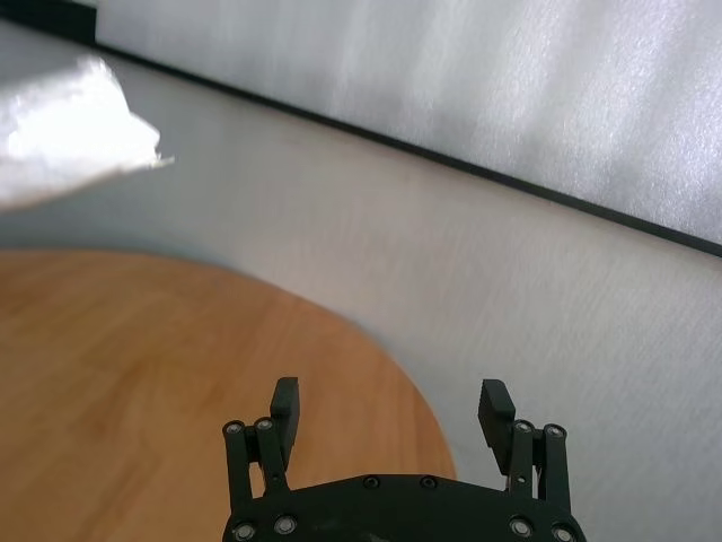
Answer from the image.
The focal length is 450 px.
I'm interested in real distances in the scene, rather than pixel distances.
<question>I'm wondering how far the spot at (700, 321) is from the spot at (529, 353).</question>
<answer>~7.1 inches</answer>
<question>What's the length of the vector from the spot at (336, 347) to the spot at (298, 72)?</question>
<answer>~13.3 inches</answer>
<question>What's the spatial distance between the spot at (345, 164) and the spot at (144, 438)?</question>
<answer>~15.1 inches</answer>
